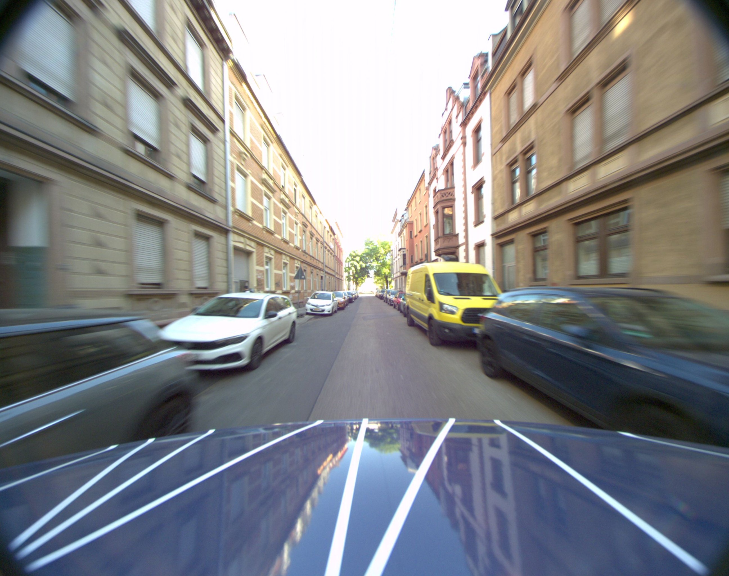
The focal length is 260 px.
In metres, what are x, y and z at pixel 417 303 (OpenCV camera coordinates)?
(1.74, 0.43, 8.66)

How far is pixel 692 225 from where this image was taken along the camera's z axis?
4.98 meters

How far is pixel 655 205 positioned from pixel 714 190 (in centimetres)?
93

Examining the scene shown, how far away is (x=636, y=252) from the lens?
6.01 metres

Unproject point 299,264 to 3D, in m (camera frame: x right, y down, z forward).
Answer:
(-5.56, -2.18, 21.54)

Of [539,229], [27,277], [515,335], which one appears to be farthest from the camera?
[539,229]

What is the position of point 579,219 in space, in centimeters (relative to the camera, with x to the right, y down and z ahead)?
(632, -210, 758)

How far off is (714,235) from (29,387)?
9103 mm

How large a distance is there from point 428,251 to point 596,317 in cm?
2429

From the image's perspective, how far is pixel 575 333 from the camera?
2.75 metres

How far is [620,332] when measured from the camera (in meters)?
2.45

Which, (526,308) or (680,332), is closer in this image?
(680,332)

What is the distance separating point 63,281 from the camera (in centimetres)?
479

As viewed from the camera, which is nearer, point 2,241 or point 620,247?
point 2,241

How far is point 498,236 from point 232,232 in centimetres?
1179

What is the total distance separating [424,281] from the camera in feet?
26.3

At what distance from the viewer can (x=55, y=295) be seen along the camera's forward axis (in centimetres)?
463

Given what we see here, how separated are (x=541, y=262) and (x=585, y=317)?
28.8 feet

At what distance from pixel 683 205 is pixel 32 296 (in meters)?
12.4

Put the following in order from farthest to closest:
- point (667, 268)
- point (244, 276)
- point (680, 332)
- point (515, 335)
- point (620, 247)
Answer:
point (244, 276), point (620, 247), point (667, 268), point (515, 335), point (680, 332)

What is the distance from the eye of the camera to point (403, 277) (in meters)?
45.4

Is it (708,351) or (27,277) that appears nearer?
(708,351)

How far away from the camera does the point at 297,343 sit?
27.4ft
